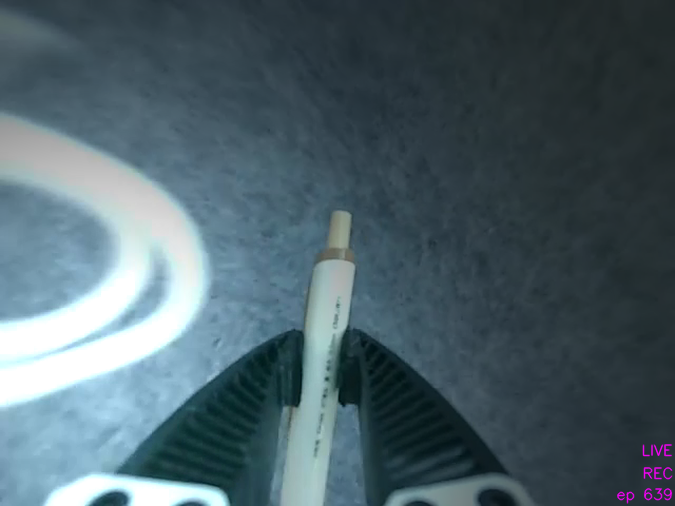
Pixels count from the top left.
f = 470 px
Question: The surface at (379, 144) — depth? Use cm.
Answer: About 15.0 centimeters.

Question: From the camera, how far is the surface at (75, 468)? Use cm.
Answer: About 14.6 centimeters.

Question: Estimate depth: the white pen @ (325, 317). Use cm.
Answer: About 12.1 centimeters.

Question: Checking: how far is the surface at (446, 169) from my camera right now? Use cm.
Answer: About 14.7 centimeters.

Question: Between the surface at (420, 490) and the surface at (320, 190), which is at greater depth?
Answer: The surface at (320, 190).

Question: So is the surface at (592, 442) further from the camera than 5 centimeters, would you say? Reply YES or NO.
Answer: YES.

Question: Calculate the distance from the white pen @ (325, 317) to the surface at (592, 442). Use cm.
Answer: About 8.5 centimeters.

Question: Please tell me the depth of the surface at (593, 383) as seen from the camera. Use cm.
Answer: About 13.7 centimeters.

